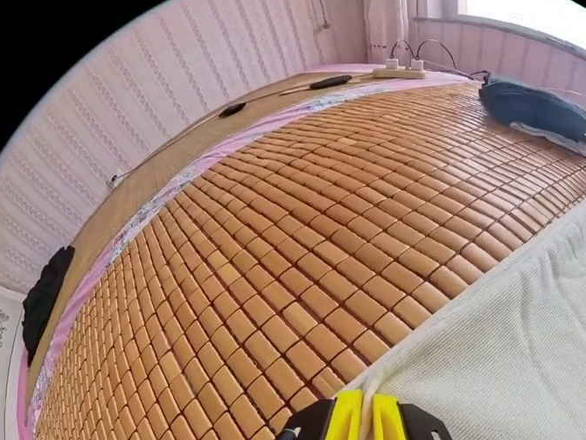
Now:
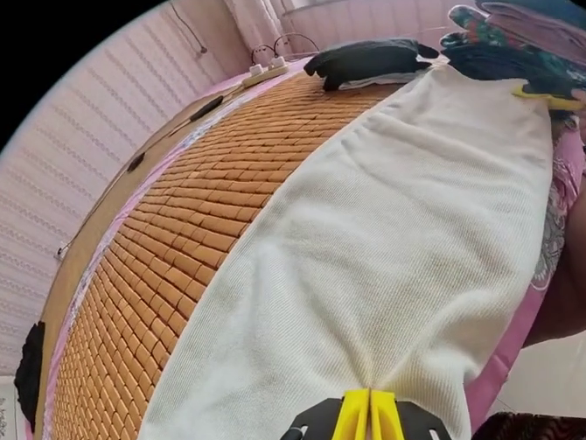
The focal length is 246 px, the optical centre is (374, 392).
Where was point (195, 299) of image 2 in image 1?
[391, 309]
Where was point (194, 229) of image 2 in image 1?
[369, 208]
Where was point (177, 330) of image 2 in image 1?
[357, 342]
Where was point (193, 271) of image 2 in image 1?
[379, 265]
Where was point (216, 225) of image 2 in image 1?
[411, 219]
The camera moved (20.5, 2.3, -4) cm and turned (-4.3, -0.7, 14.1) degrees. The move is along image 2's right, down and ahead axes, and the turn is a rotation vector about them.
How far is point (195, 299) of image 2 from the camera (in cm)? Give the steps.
Match in image 1: (391, 309)
Lens distortion: too large to triangulate
Estimated depth: about 23.0 cm
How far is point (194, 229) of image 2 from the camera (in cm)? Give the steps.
Match in image 1: (369, 208)
Lens distortion: too large to triangulate
Estimated depth: about 25.0 cm
